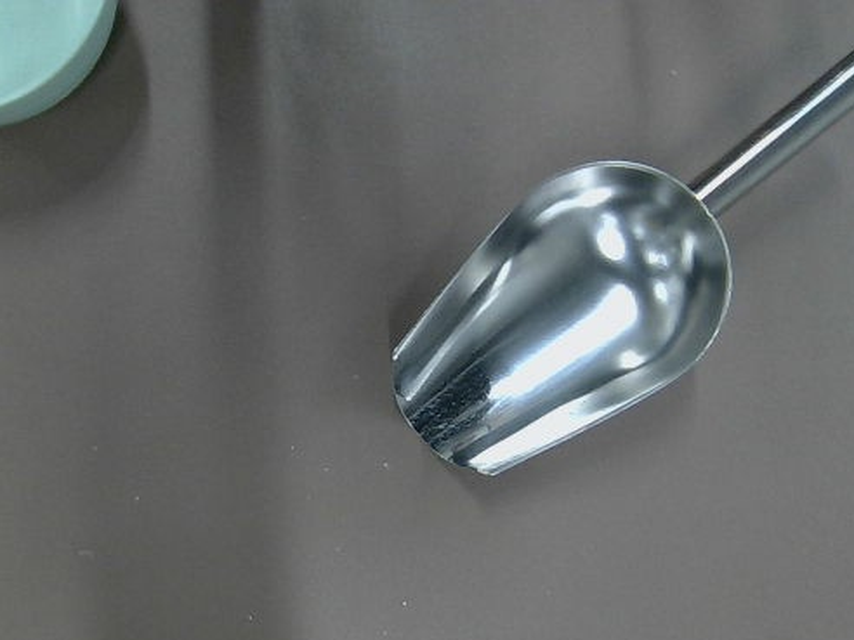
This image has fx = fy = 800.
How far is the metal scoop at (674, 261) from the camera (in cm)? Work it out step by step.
Real span: about 8.1 cm
Endpoints: (588, 165), (724, 316)
Apparent span = sqrt((724 - 588)^2 + (316 - 165)^2) = 203 px
Distance = focal length * real span / apparent span = 800 * 8.1 / 203 = 31.9 cm
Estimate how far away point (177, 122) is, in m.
0.374
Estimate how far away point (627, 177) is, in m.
0.323
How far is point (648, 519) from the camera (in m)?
0.359
